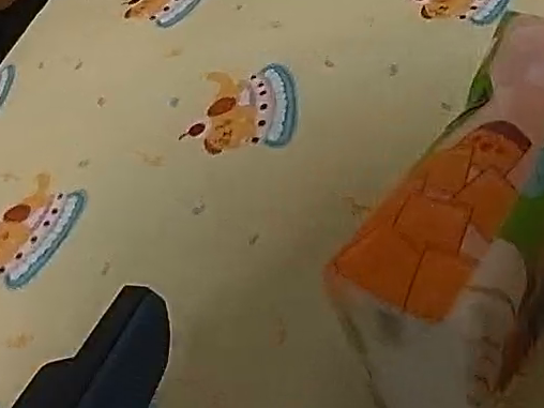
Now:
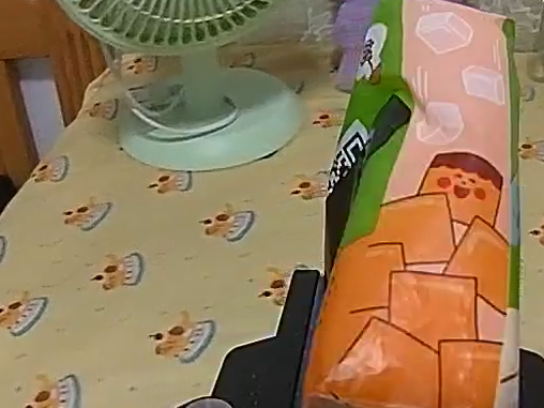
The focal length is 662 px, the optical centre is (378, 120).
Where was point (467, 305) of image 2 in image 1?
moved
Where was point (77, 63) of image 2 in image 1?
out of view
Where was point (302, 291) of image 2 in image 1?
on the gripper
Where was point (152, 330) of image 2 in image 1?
out of view
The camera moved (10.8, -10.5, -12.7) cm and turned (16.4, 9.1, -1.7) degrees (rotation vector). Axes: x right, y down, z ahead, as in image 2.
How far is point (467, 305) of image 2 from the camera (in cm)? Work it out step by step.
Same point in image 1: it moved, so can't triangulate
Depth by eye ≈ 7.3 cm
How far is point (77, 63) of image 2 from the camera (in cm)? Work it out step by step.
Same point in image 1: out of view, so can't triangulate
Depth by eye ≈ 71.0 cm
